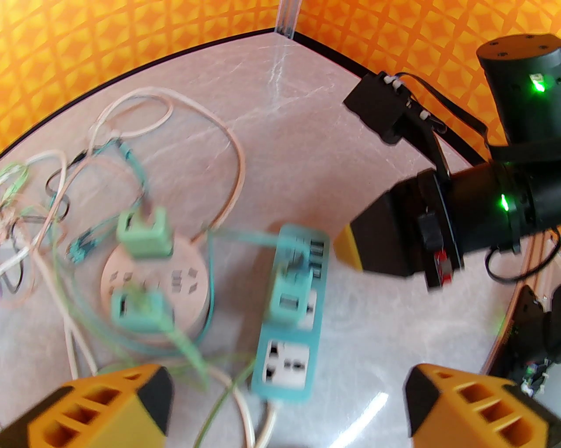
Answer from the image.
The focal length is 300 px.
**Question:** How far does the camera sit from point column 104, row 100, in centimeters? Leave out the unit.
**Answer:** 38

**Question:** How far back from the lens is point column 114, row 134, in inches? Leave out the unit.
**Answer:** 13

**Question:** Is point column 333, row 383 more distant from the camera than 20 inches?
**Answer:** No.

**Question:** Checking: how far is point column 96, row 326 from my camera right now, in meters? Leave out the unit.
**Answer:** 0.23

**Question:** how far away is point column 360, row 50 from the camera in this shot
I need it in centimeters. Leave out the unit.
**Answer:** 54

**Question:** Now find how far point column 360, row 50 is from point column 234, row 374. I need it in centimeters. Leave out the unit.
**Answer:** 65

